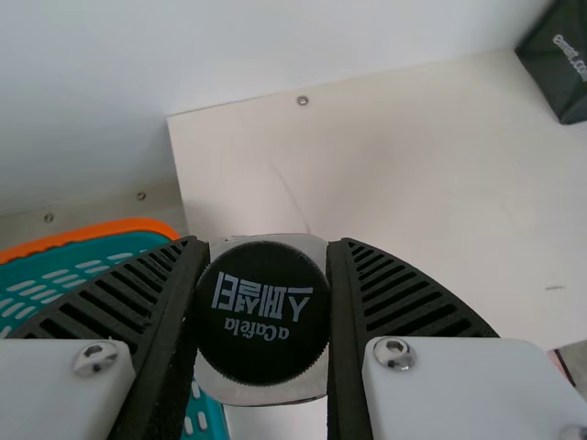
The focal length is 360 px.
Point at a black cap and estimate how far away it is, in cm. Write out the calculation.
Position in the image: (261, 295)
Edges: (262, 241), (262, 384)
Size in the image = 384 − 241 = 143 px
True size ≈ 3.9 cm
Distance from the camera = focal length × true size / size in the image = 360 × 3.9 / 143 = 9.8 cm
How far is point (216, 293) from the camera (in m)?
0.098
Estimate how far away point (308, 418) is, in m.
0.332
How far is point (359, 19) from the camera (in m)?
0.387
